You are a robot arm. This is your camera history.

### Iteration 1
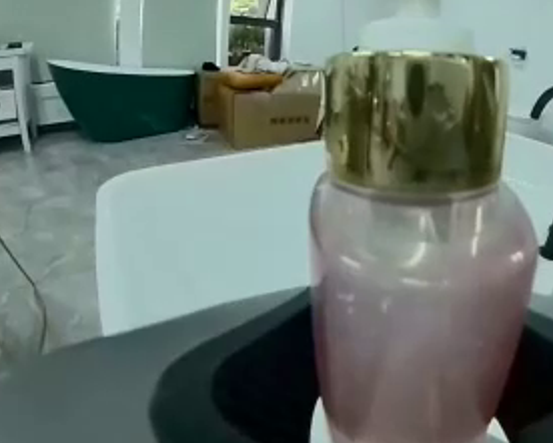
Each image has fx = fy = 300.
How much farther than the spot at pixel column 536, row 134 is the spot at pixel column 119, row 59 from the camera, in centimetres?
73
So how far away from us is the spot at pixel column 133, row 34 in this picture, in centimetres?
267

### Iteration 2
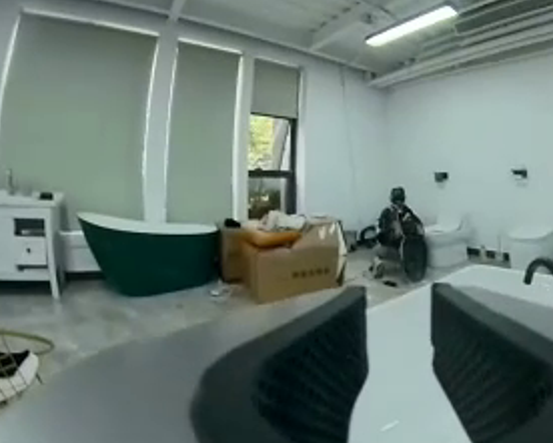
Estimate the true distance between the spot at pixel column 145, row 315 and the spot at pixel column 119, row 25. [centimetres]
275
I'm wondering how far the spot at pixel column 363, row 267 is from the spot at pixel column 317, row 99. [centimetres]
227
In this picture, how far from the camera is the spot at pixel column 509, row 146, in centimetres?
259
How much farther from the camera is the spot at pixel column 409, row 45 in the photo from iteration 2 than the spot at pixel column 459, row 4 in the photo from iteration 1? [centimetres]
76
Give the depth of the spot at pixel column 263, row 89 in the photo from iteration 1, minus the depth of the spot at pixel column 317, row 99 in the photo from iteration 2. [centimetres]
-156
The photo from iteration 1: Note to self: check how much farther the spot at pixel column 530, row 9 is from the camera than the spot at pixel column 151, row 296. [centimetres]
126
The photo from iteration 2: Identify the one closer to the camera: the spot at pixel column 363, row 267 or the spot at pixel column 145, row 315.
spot at pixel column 145, row 315
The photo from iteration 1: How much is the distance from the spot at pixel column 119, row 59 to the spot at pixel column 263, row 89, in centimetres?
161
